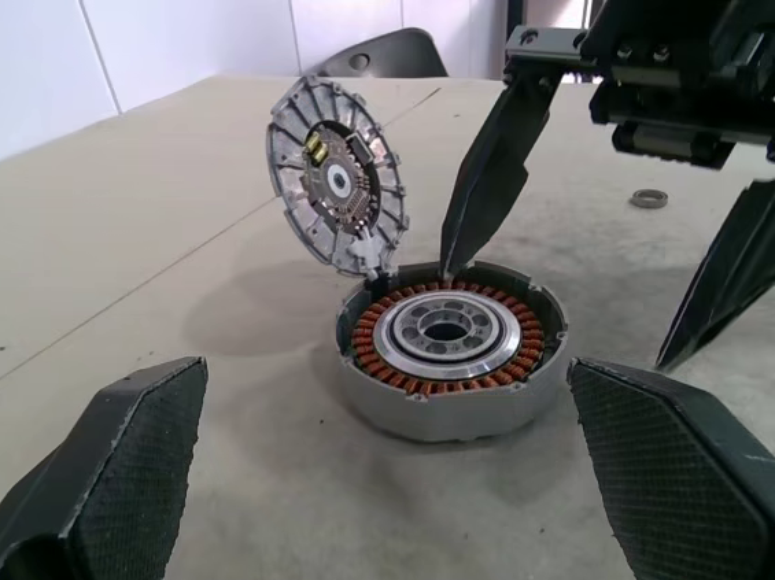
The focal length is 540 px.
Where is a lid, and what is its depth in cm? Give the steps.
Pixel: (331, 158)
Opposite edges: (290, 88), (384, 267)
Size in pixels = √((384 − 290)² + (267 − 88)²) = 202 px
True size ≈ 8.4 cm
Distance = focal length × true size ÷ size in pixels = 540 × 8.4 ÷ 202 = 22.5 cm
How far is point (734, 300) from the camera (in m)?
0.14
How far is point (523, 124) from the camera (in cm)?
18.9
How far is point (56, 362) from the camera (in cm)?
26.6
